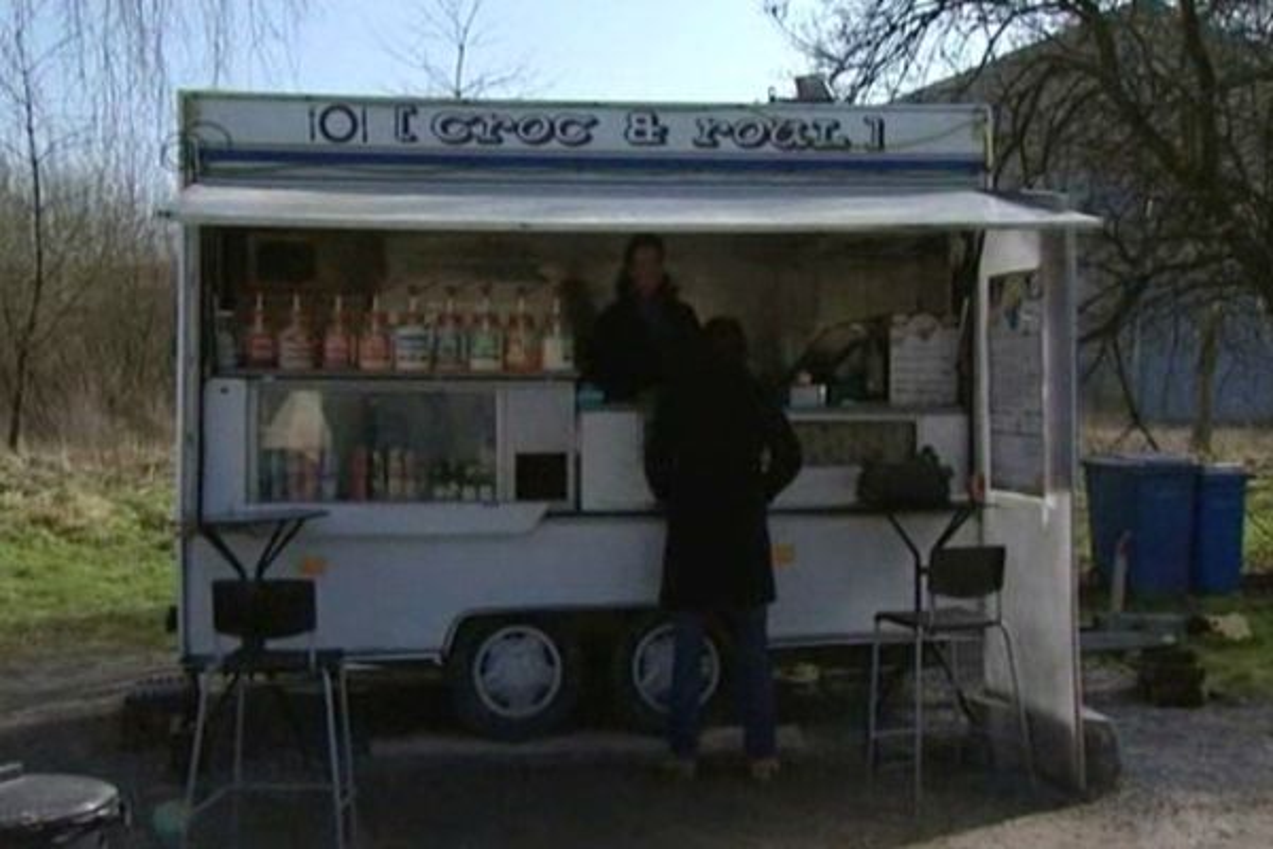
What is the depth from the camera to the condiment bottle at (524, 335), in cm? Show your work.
Edge pixels: (521, 288), (521, 373)
Real size parallel to the image plane ≈ 38.5 cm
Apparent size = 373 − 288 = 85 px
Focal length ≈ 1800 px
Depth = focal length × real size / apparent size = 1800 × 38.5 / 85 = 815.3 cm
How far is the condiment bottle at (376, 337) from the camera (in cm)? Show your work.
Edge pixels: (375, 293), (375, 371)
Real size parallel to the image plane ≈ 34.3 cm
Apparent size = 371 − 293 = 78 px
Depth = focal length × real size / apparent size = 1800 × 34.3 / 78 = 791.5 cm
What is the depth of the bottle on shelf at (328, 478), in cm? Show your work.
Edge pixels: (329, 448), (328, 500)
Real size parallel to the image plane ≈ 22.9 cm
Apparent size = √((329 − 328)² + (500 − 448)²) = 52 px
Depth = focal length × real size / apparent size = 1800 × 22.9 / 52 = 792.7 cm
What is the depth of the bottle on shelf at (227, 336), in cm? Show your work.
Edge pixels: (224, 308), (227, 372)
Real size parallel to the image plane ≈ 27.7 cm
Apparent size = √((227 − 224)² + (372 − 308)²) = 64 px
Depth = focal length × real size / apparent size = 1800 × 27.7 / 64 = 779.1 cm
